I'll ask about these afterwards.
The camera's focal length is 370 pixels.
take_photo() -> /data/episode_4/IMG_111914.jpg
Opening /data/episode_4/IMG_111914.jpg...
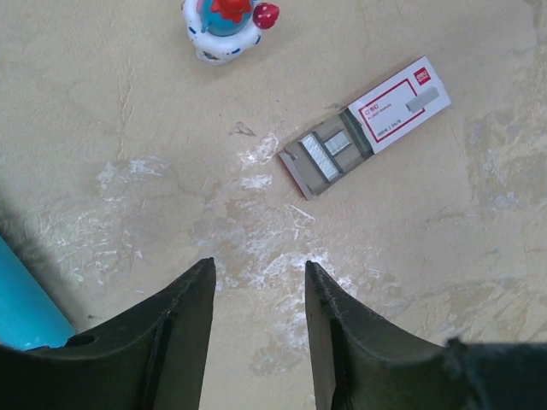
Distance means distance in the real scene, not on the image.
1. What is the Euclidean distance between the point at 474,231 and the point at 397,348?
~26.0 cm.
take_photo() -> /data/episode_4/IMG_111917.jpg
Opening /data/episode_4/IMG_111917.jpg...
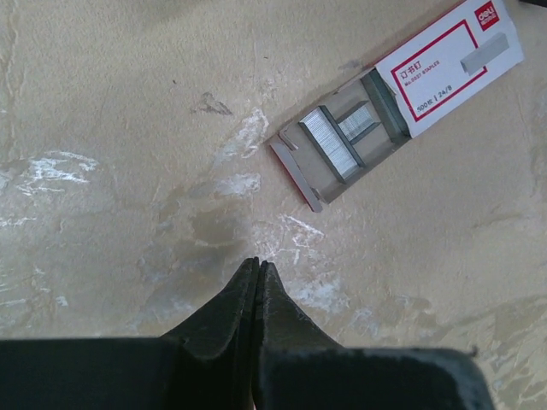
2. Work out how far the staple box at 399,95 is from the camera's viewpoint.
~16.4 cm.
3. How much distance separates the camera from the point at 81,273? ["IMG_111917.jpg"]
~16.0 cm.
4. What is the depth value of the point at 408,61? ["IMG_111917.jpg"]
~16.1 cm.
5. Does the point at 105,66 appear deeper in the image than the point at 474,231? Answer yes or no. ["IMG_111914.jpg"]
No.
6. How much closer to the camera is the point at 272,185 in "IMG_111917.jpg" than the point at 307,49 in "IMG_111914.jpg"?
8.0 cm.
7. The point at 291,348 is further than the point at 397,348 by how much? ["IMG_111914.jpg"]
~20.2 cm.
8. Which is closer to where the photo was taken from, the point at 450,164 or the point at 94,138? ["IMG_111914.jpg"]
The point at 94,138.
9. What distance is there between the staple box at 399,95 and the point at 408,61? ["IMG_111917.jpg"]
~1.5 cm.
